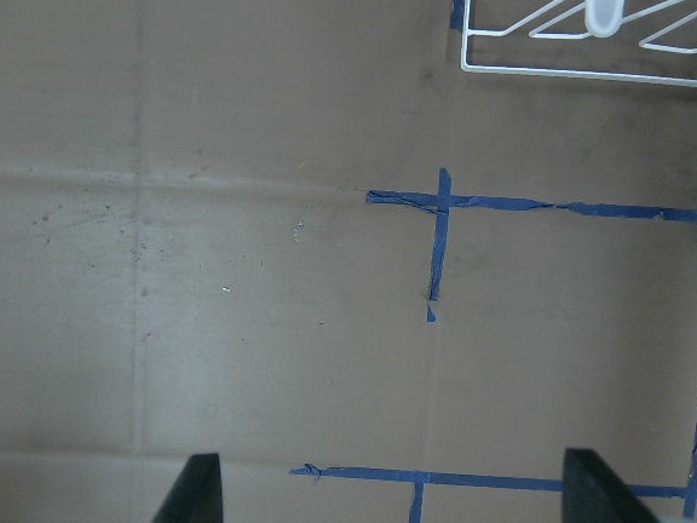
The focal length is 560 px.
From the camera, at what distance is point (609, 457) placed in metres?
0.490

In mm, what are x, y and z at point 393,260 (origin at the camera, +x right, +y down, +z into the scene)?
(38, -1, 471)

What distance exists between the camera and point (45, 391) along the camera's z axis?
48.6 cm

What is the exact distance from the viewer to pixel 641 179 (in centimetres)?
46.1

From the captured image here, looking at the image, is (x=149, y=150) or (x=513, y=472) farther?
(x=513, y=472)

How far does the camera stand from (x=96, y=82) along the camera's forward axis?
455 mm

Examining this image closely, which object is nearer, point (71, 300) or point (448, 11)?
point (448, 11)

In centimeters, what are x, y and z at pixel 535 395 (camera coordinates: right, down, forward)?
(16.1, 11.5, 48.4)

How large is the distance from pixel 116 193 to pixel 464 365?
12.80 inches

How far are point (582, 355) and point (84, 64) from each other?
478 mm

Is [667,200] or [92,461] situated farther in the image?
[92,461]

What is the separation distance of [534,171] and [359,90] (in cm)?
15.7

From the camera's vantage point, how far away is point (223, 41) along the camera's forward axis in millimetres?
451

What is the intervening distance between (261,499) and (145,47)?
39.4cm

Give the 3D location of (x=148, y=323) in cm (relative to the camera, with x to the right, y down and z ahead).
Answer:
(-17.0, 5.3, 47.9)

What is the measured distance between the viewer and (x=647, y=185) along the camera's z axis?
1.516ft

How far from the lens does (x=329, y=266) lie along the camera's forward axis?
472mm

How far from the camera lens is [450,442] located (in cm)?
48.9

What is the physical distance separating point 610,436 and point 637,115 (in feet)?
0.892

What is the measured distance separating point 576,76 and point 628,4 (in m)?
0.069

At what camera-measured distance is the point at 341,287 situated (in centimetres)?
47.4
